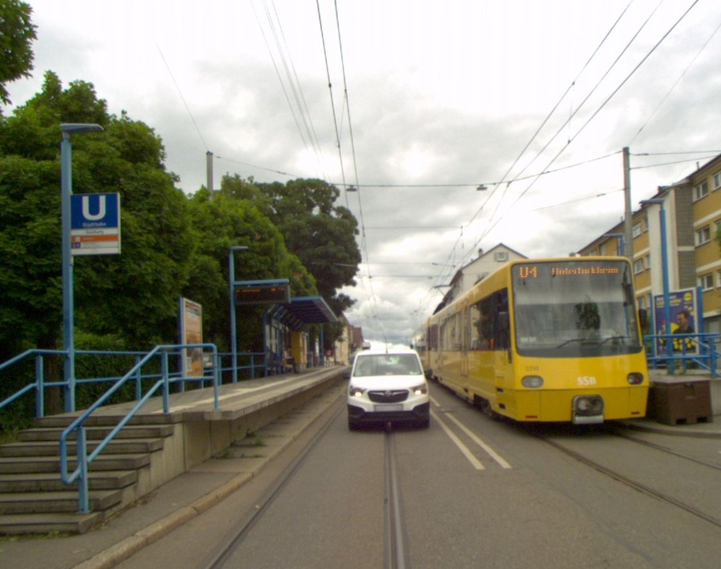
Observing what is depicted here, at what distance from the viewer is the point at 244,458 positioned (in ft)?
31.1

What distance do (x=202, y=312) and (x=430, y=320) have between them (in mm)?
14889

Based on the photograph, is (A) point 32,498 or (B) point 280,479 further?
(B) point 280,479

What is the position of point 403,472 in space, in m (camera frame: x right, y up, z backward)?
(0.65, -2.76, -8.27)

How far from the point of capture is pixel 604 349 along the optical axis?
10395 mm

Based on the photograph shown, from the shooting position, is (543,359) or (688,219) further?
(688,219)

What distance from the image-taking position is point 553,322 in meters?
15.6

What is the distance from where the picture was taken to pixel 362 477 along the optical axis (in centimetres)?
802

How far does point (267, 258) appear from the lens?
20.3 m

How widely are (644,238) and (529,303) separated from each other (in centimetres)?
3599

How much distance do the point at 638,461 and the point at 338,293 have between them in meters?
40.4

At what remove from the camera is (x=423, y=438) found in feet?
37.4

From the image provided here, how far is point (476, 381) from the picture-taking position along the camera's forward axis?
13804 millimetres

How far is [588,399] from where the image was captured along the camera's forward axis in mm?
9981

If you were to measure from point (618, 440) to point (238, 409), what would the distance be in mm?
6946

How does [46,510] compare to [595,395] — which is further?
[595,395]

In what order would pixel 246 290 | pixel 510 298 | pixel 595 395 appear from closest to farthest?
1. pixel 595 395
2. pixel 510 298
3. pixel 246 290

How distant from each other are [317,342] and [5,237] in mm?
29734

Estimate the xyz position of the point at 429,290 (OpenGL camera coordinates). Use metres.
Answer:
(3.93, -0.42, -32.58)

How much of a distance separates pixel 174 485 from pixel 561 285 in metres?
7.67

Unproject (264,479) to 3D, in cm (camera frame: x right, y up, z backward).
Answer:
(-137, -279, -808)

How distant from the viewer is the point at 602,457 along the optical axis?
876 cm

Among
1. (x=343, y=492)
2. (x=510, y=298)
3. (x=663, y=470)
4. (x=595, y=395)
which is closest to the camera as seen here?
(x=343, y=492)
